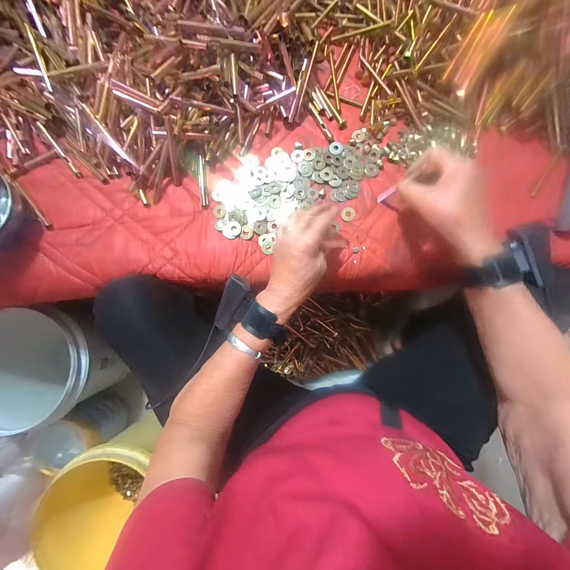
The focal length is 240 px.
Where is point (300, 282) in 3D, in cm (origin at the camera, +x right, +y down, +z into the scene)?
(1.9, -0.3, 29.5)

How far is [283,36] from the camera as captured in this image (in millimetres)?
361

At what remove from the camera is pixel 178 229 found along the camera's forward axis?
0.371m

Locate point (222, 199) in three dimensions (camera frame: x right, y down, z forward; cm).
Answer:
(-10.0, -13.6, 38.1)

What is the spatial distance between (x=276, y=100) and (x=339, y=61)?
0.469 feet

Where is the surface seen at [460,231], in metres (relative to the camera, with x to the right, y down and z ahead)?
(0.196, -0.060, 0.269)

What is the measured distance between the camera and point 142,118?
34.9 centimetres

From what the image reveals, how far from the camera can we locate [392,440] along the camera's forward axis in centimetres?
26.0

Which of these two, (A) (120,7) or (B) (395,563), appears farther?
(A) (120,7)

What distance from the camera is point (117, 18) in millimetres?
371

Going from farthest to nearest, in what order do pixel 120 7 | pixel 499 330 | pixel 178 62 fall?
pixel 120 7 → pixel 178 62 → pixel 499 330

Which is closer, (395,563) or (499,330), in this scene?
(395,563)

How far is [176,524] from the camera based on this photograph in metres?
0.191

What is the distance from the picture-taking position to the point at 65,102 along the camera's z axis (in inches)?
14.10

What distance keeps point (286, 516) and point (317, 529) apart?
2.7 cm

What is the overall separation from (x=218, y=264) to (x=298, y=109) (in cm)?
28.7

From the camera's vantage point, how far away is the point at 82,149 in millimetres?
365

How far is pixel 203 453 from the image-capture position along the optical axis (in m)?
0.262

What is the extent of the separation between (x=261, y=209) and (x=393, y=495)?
0.365 metres

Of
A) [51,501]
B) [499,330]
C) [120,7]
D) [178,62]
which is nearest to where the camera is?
[499,330]

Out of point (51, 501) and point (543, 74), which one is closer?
point (543, 74)

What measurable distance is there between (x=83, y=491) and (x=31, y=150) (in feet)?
2.506

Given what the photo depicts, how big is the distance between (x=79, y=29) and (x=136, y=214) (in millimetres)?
285
